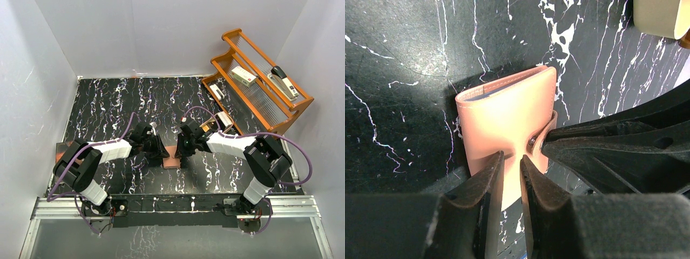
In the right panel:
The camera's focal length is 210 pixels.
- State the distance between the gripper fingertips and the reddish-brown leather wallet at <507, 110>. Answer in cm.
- ~3.8 centimeters
